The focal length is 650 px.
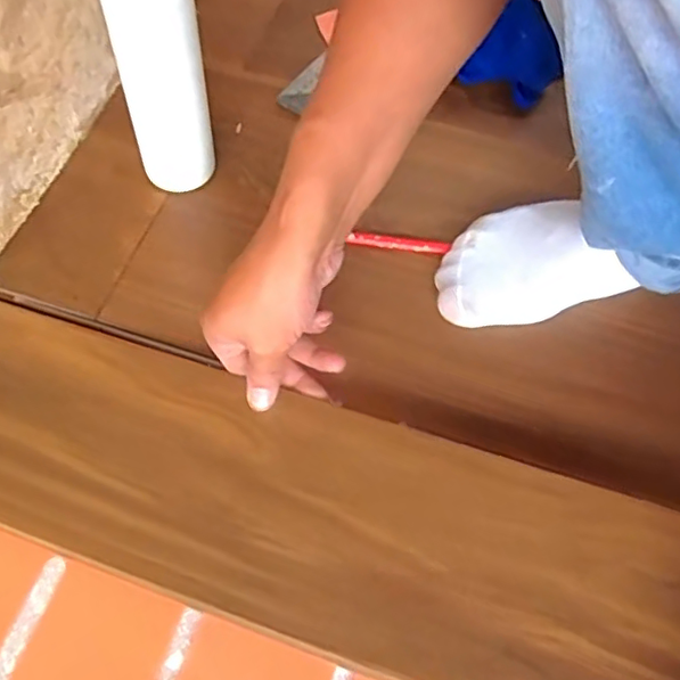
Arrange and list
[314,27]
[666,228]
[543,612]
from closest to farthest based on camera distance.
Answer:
[543,612] → [666,228] → [314,27]

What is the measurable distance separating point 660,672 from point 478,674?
0.336ft

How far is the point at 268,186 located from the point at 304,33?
0.198 meters

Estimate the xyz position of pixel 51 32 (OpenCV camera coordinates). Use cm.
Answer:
(-22.8, -24.3, 51.3)

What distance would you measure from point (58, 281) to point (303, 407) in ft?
0.747

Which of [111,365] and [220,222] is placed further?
[220,222]

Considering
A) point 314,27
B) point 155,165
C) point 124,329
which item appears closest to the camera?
point 124,329

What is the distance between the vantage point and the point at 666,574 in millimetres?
396

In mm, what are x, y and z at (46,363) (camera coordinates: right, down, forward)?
(-219, 18, 472)

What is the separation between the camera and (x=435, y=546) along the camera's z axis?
1.332ft

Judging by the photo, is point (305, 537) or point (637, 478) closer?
point (305, 537)

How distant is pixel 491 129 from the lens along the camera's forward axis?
2.077 ft

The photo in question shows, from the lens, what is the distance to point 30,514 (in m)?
0.415

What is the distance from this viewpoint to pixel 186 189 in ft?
1.859

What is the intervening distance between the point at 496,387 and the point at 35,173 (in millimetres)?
419

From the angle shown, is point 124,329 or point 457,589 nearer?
point 457,589

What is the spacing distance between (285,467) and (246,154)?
11.90 inches

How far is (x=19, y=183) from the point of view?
1.725 feet

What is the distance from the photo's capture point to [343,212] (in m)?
0.400

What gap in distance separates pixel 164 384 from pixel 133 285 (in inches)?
4.10

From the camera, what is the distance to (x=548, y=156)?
2.061 feet

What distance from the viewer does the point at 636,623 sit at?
0.383m

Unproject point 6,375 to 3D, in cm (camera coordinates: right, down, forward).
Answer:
(-24.6, 2.6, 46.5)
